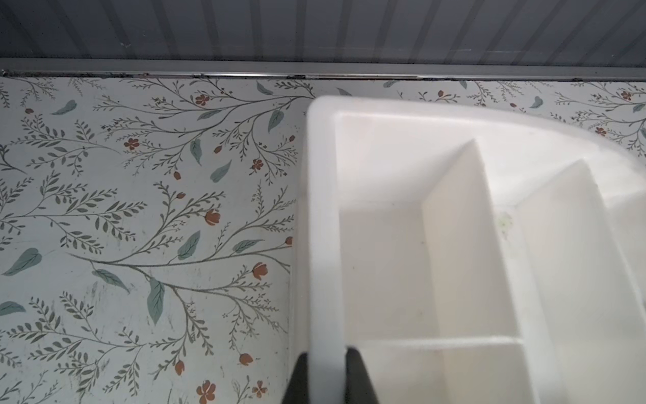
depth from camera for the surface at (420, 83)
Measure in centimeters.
46.5
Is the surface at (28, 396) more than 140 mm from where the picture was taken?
yep
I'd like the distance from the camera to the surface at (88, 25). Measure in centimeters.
40.8
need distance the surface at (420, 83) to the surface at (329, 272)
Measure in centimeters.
42.6
